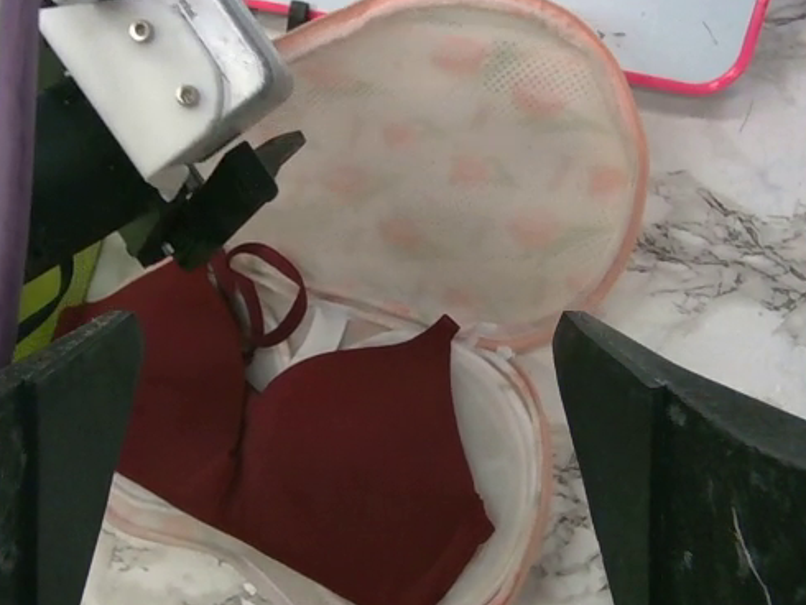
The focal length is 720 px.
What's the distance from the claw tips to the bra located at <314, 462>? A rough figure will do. 10 inches
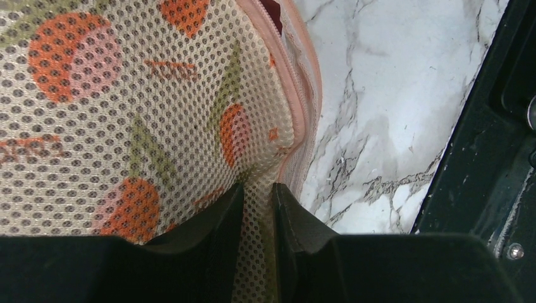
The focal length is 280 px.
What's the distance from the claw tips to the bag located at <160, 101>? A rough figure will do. 3 inches
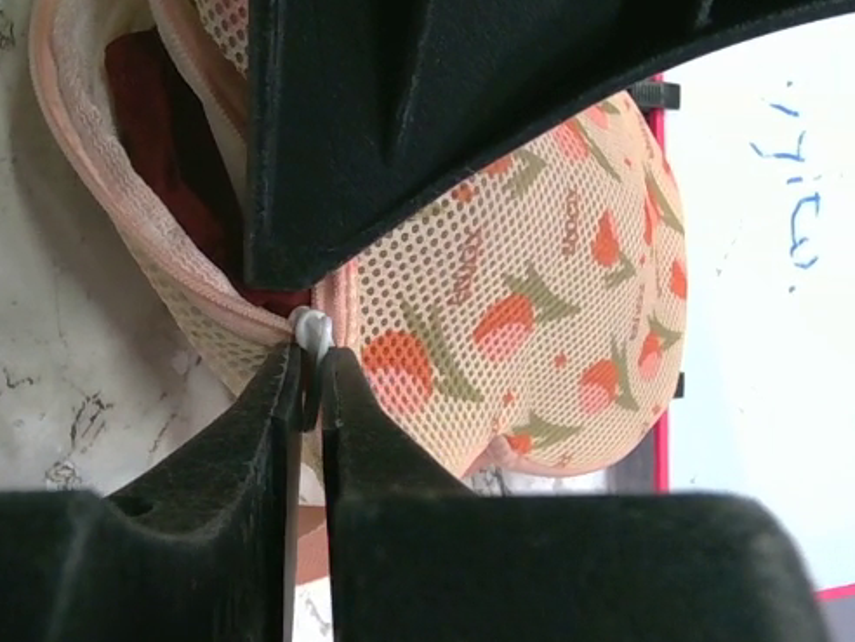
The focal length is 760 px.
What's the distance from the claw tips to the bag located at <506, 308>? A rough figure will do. 3 inches
